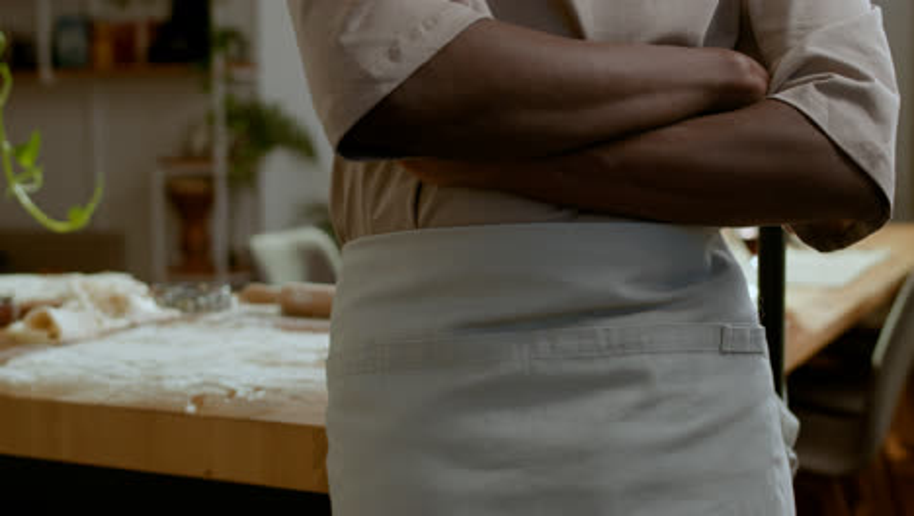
Prompt: Report the depth value at the surface at (6, 393). Give it in centimeters. Round it. Write numbers in words.
Response: two hundred fifty-nine centimetres

Prompt: The surface at (231, 419) vs the rolling pin seen at (293, 298): is the first one nearer the camera? Write 1 for yes and 0 for no.
Response: 1

Prompt: Compute the depth of the surface at (233, 411) in camera coordinates. Give it in centimeters. Round it. Write numbers in words.
Response: two hundred forty-one centimetres

Prompt: How far off is the surface at (752, 374) from whoever took this picture in centimeters? Round it. Write numbers in words.
Response: one hundred ninety-four centimetres

Prompt: What distance separates the rolling pin seen at (293, 298) from the surface at (231, 419) in centimeters? Round it. Write numbers in words.
Response: one hundred four centimetres

Prompt: how far away is the surface at (233, 411) from the surface at (6, 393)
Give it in centimeters. Round it. Write numbers in words.
Response: forty-six centimetres

